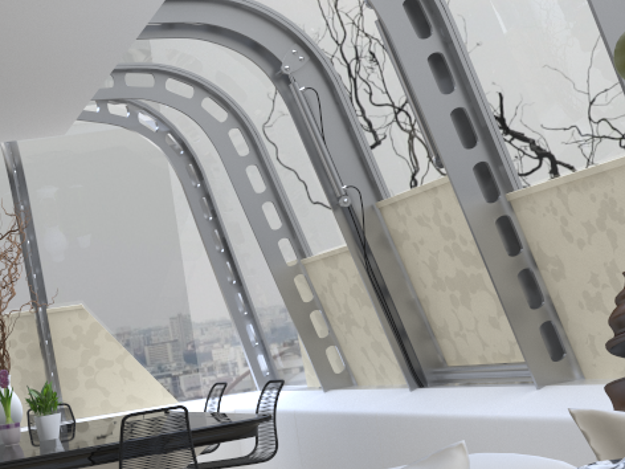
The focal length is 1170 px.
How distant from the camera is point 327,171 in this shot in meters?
7.24

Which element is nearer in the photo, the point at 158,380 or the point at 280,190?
the point at 280,190

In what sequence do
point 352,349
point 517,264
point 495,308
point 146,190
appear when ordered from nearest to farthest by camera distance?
point 517,264 → point 495,308 → point 352,349 → point 146,190

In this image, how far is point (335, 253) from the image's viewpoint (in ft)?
26.9

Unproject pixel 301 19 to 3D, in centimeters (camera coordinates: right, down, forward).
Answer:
(-6, -127, 712)

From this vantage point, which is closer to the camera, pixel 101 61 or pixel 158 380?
pixel 101 61

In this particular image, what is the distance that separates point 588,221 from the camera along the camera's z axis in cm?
544

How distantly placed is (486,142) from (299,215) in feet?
9.43

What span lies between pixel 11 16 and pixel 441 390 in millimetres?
3197

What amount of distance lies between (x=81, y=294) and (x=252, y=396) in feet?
5.69

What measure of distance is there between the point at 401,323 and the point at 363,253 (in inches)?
19.8

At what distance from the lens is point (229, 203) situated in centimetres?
996

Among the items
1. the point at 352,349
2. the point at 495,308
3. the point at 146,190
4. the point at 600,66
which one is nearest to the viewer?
the point at 600,66

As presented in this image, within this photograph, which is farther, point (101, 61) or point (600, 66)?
point (101, 61)

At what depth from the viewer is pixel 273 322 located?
33.4 ft

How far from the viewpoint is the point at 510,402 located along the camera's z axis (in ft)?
19.6

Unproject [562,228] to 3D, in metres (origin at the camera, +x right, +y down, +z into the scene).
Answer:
(1.21, -0.03, 5.65)

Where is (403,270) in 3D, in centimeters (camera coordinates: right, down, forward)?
(57, 23, 737)

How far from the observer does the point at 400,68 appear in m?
6.01

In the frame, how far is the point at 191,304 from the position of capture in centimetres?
1052

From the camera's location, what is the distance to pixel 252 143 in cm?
886

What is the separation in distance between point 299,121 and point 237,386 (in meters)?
4.01

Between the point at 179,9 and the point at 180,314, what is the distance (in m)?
4.01
